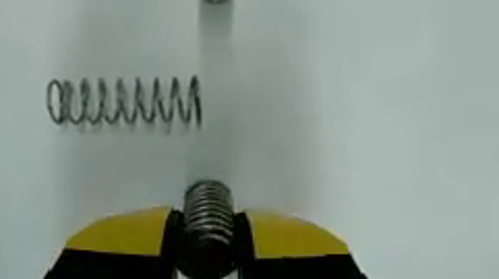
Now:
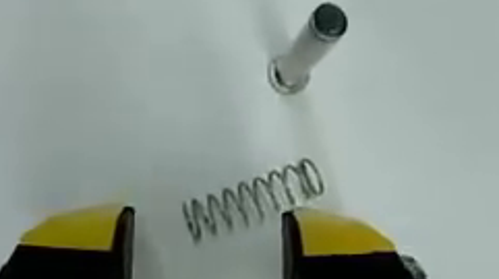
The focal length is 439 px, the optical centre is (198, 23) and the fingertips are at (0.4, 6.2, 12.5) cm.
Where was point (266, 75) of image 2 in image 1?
out of view
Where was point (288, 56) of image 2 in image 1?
out of view
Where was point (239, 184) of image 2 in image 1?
[117, 82]
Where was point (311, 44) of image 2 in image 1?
out of view
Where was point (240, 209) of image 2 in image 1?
[113, 109]
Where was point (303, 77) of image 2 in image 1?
out of view
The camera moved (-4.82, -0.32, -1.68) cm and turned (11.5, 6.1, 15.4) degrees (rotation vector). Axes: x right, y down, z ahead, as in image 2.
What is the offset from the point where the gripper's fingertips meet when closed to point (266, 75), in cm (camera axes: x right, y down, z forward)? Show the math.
Match in image 1: out of view, so can't triangulate
Depth: about 18.0 cm
Right of the camera = (x - centre x) * depth / focal length = (266 - 198) * 18.0 / 439 = 2.8 cm
Down from the camera = (y - centre y) * depth / focal length = (75 - 23) * 18.0 / 439 = 2.1 cm
Offset = (right, down, depth) - fingertips = (2.8, 2.1, 18.0) - (0.4, 6.2, 12.5) = (2.4, -4.1, 5.5) cm
Would closing now pinch that exact spot? no
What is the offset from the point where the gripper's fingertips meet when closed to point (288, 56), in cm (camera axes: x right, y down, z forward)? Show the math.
Match in image 1: out of view, so can't triangulate
Depth: about 15.7 cm
Right of the camera = (x - centre x) * depth / focal length = (288 - 198) * 15.7 / 439 = 3.2 cm
Down from the camera = (y - centre y) * depth / focal length = (56 - 23) * 15.7 / 439 = 1.2 cm
Offset = (right, down, depth) - fingertips = (3.2, 1.2, 15.7) - (0.4, 6.2, 12.5) = (2.8, -5.0, 3.2) cm
Would closing now pinch that exact spot? no
